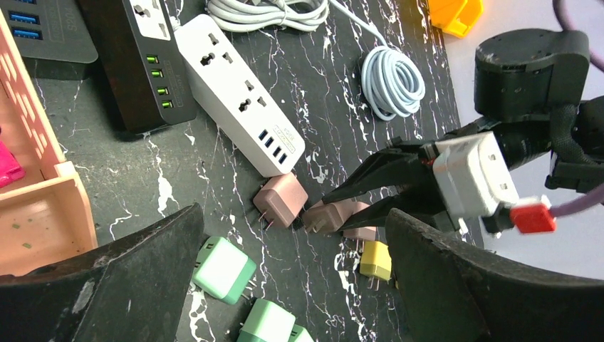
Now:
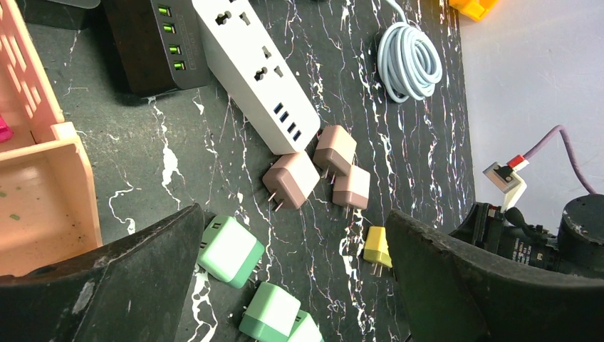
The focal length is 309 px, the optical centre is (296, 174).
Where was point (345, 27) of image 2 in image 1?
[327, 55]
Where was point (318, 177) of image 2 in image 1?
[306, 196]
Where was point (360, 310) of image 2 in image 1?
[360, 324]
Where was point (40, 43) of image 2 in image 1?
[48, 93]
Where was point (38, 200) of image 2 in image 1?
[47, 230]
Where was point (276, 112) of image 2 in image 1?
[261, 139]
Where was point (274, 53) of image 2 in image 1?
[257, 86]
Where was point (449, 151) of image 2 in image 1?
hidden
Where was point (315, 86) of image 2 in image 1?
[301, 111]
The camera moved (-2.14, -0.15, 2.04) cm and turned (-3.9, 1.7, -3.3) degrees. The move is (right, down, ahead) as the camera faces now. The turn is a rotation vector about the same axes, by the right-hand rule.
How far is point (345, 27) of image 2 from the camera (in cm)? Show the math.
In image 1: (327, 55)
Lens distortion: small
Without the rotation = (327, 55) rotated by (3.9, -1.7, 3.3) degrees = (326, 32)
Parallax in x = 326 − 345 = -19 px
Pixels from centre = 326 − 296 = 30 px
Depth = (focal length × move right − pixels from centre × move ahead) / parallax = (309 × (-2.14) − 30 × 2.04) / (-19) = (-661.26 − 61.2) / (-19) = -722.46 / (-19) = 38.0 cm
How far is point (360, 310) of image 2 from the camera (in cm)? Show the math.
In image 1: (360, 324)
Lens distortion: small
Without the rotation = (360, 324) rotated by (3.9, -1.7, 3.3) degrees = (341, 301)
Parallax in x = 341 − 360 = -19 px
Pixels from centre = 341 − 296 = 45 px
Depth = (focal length × move right − pixels from centre × move ahead) / parallax = (309 × (-2.14) − 45 × 2.04) / (-19) = (-661.26 − 91.8) / (-19) = -753.06 / (-19) = 39.6 cm
